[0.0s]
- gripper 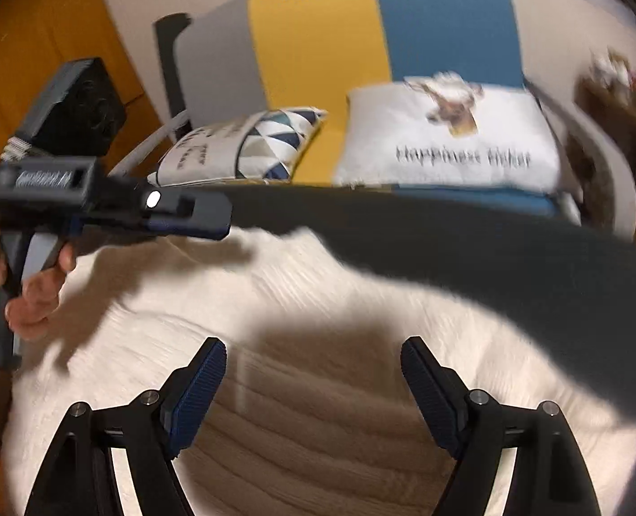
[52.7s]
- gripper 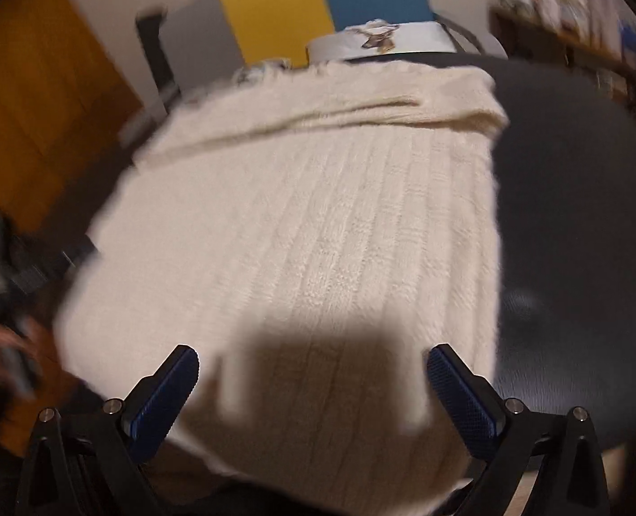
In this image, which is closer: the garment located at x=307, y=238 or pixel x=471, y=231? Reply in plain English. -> From the camera's viewpoint, the closer of the garment located at x=307, y=238 and pixel x=471, y=231 is pixel x=471, y=231.
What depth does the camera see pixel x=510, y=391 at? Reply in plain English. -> Pixel x=510, y=391 appears at a camera distance of 8.8 cm.
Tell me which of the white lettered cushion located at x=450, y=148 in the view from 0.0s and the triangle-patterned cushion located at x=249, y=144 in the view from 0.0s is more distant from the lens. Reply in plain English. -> Of the white lettered cushion located at x=450, y=148 in the view from 0.0s and the triangle-patterned cushion located at x=249, y=144 in the view from 0.0s, the one sitting further away is the triangle-patterned cushion.
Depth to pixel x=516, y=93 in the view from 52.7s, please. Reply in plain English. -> The depth of pixel x=516, y=93 in the view from 52.7s is 20.5 cm.
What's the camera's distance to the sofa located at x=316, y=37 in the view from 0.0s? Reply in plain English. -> From the lens, the sofa located at x=316, y=37 in the view from 0.0s is about 57.7 cm away.
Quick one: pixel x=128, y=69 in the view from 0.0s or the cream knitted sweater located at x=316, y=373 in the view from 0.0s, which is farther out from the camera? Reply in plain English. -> Depth comparison of the cream knitted sweater located at x=316, y=373 in the view from 0.0s and pixel x=128, y=69 in the view from 0.0s: the farther is pixel x=128, y=69 in the view from 0.0s.
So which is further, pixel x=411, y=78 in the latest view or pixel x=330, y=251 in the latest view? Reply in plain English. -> Given pixel x=411, y=78 in the latest view and pixel x=330, y=251 in the latest view, the farther one from the lens is pixel x=411, y=78 in the latest view.
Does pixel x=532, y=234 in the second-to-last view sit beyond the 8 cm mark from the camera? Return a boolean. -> True
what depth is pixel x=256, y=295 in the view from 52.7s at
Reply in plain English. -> From where the picture was taken, pixel x=256, y=295 in the view from 52.7s is about 16.0 cm away.
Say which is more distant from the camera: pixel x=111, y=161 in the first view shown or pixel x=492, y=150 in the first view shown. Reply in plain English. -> Comparing pixel x=111, y=161 in the first view shown with pixel x=492, y=150 in the first view shown, the object at greater depth is pixel x=111, y=161 in the first view shown.
